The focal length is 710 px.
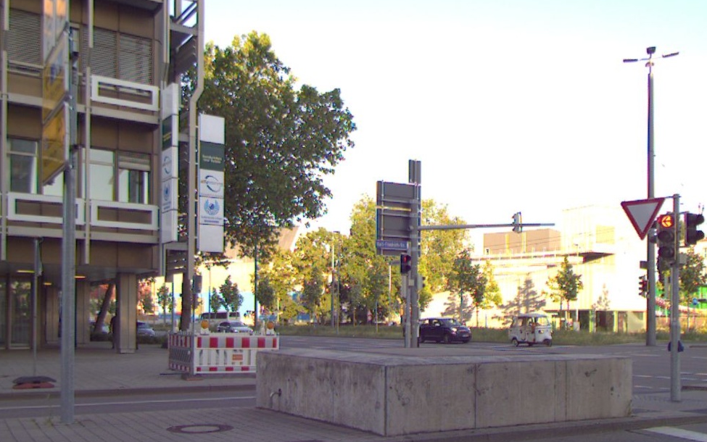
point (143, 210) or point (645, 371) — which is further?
point (143, 210)

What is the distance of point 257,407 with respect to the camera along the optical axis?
9712 millimetres

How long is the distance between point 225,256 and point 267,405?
41623 millimetres

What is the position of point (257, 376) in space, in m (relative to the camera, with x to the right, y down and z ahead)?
(-1.44, 2.23, 10.45)

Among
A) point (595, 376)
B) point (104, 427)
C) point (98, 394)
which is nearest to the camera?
point (104, 427)

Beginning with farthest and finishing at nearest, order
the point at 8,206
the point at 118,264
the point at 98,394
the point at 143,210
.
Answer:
the point at 118,264
the point at 143,210
the point at 8,206
the point at 98,394

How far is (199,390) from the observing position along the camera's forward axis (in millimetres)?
14391

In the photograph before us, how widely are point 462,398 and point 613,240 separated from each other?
248 feet

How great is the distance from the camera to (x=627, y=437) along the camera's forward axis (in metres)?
7.90

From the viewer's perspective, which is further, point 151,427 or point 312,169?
point 312,169

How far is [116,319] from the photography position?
27819 mm

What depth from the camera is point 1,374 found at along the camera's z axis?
56.3 feet

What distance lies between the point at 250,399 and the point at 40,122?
4.70m

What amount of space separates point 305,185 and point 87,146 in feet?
52.7

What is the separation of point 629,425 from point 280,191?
110 ft

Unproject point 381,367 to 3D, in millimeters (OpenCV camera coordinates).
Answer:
(304, 1507, 7498)

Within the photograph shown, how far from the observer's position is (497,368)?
27.2 ft

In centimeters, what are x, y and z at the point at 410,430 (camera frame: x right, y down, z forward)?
(62, 218, 756)

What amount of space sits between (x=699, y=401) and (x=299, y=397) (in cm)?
667

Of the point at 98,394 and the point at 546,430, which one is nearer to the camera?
the point at 546,430

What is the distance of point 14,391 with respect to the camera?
13.8 meters

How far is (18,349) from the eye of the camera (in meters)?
25.4

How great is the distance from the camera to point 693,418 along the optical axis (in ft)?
30.3
